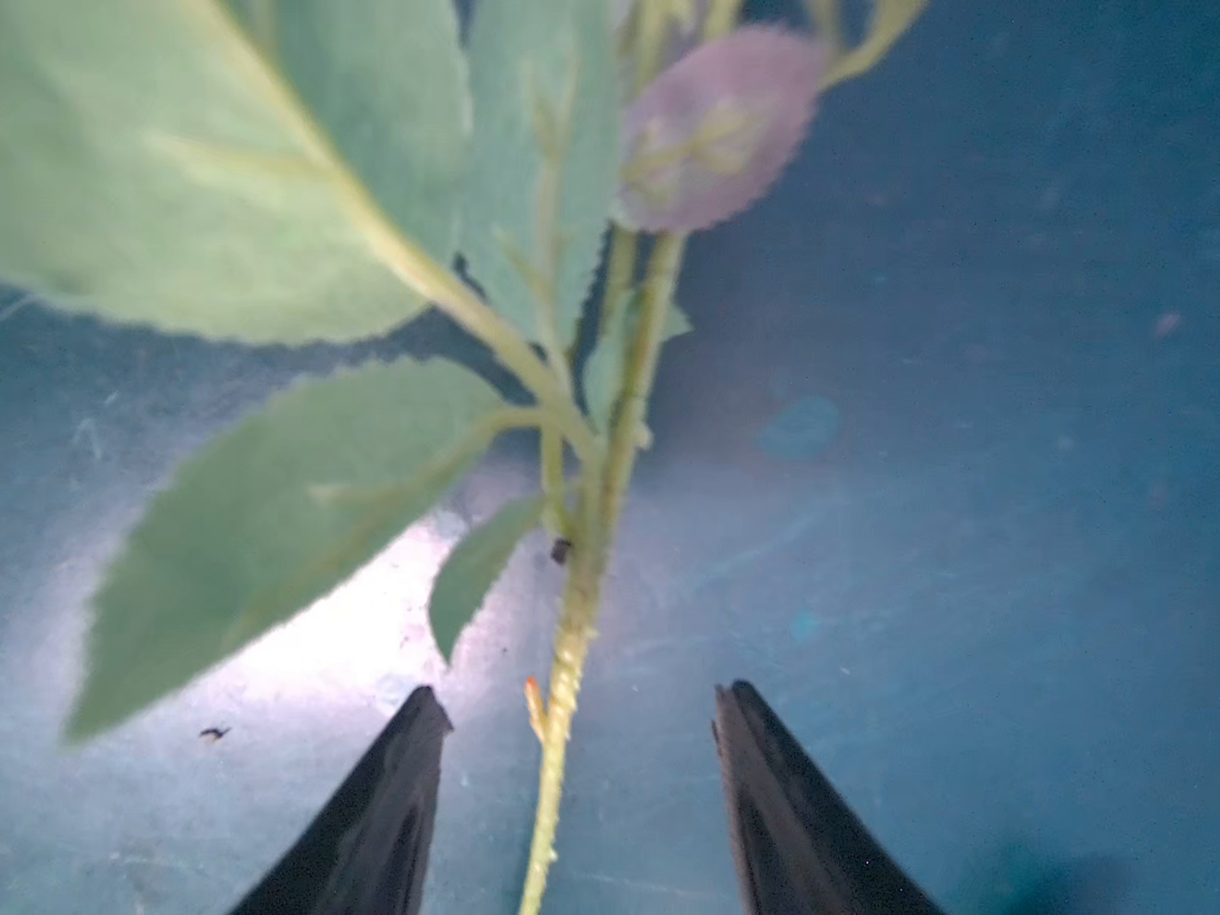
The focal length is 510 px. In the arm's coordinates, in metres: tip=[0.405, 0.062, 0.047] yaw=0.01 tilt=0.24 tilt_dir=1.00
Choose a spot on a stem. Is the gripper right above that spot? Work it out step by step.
Stem: pixel (576, 619)
Where the gripper would land: (553, 620)
Gap right in the picture ~ 0.006 m
Gap up in the picture ~ 0.000 m
Picture right, in the arm's axes = (cos(yaw), sin(yaw)) = (cos(0.01), sin(0.01)) = (1.000, 0.010)
Picture up, in the arm's axes = (-sin(yaw), cos(yaw)) = (-0.010, 1.000)
Move = gap right * picture right + gap up * picture up = 0.006 * (1.000, 0.010) + 0.000 * (-0.010, 1.000) = (0.006, 0.000) m
Target = tip + move = (0.405, 0.062) + (0.006, 0.000) = (0.411, 0.062) m
Distance to move = sqrt(0.006**2 + 0.000**2) = 0.006 m
Lined up (within 0.02 m)? 0.006 < 0.02, so yes
